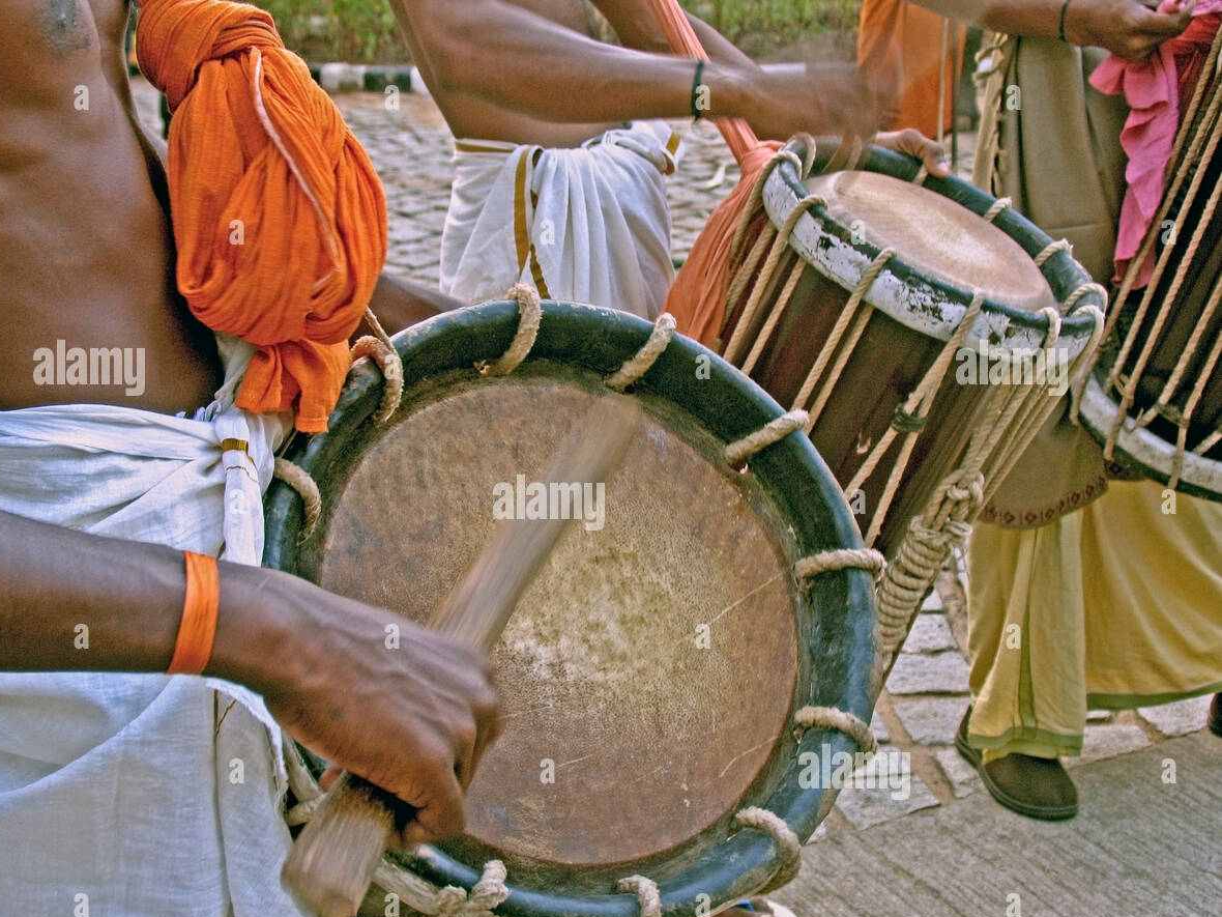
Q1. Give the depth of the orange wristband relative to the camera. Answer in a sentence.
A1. In this image, the depth of the orange wristband is roughly 1.14 meters.

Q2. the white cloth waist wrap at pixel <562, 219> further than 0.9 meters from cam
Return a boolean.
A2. True

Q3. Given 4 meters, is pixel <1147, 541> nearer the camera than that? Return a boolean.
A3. True

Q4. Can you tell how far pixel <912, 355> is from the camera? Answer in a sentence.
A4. The distance from the camera to pixel <912, 355> is 1.66 meters.

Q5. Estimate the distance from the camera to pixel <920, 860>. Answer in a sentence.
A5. The camera is separated from pixel <920, 860> by 2.10 meters.

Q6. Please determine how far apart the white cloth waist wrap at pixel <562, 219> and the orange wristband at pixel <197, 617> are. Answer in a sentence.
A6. The white cloth waist wrap at pixel <562, 219> and the orange wristband at pixel <197, 617> are 0.90 meters apart.

